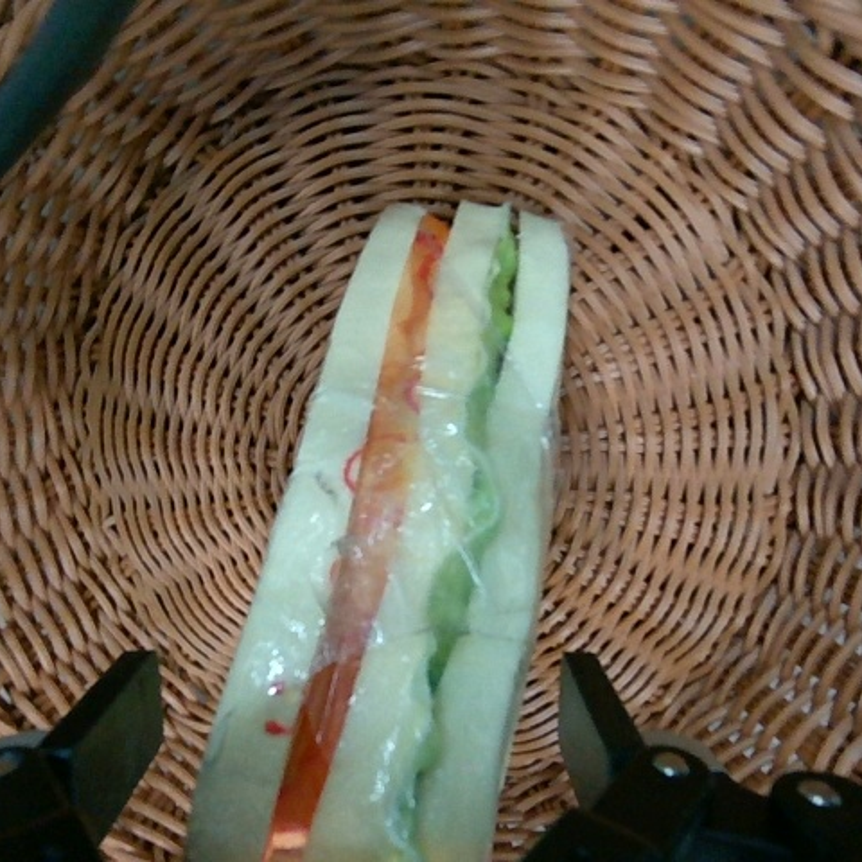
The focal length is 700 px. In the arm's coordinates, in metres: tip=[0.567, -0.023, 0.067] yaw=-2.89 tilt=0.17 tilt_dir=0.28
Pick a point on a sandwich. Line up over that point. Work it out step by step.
Sandwich: at (413, 593)
Spot straight below the gripper: (366, 663)
Error right in the image ≈ 0.018 m
Error up in the image ≈ 0.034 m
Image right, in the arm's axes = (cos(yaw), sin(yaw)) = (cos(-2.89), sin(-2.89)) = (-0.969, -0.249)
Image up, in the arm's axes = (-sin(yaw), cos(yaw)) = (0.249, -0.969)
Move = error right · image right + error up · image up = 0.018 · (-0.969, -0.249) + 0.034 · (0.249, -0.969) = (-0.009, -0.037) m
Target = tip + move = (0.567, -0.023) + (-0.009, -0.037) = (0.558, -0.060) m
Distance to move = √((-0.009)² + (-0.037)²) = 0.038 m
Lined up before moving (within 0.02 m)? 0.038 ≥ 0.02, so no
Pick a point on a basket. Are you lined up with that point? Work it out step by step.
Basket: at (54, 360)
Spot straight below the gripper: (366, 663)
Error right in the image ≈ -0.110 m
Error up in the image ≈ 0.069 m
Image right, in the arm's axes = (cos(yaw), sin(yaw)) = (cos(-2.89), sin(-2.89)) = (-0.969, -0.249)
Image up, in the arm's axes = (-sin(yaw), cos(yaw)) = (0.249, -0.969)
Move = error right · image right + error up · image up = -0.110 · (-0.969, -0.249) + 0.069 · (0.249, -0.969) = (0.124, -0.039) m
Target = tip + move = (0.567, -0.023) + (0.124, -0.039) = (0.691, -0.062) m
Distance to move = √(0.124² + (-0.039)²) = 0.130 m
Lined up (within 0.02 m)? 0.130 ≥ 0.02, so no
